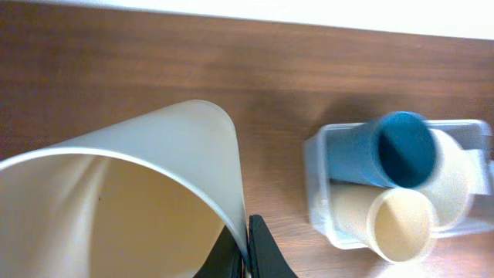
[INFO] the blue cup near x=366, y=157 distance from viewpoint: 29.1 centimetres
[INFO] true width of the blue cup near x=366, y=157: 8.0 centimetres
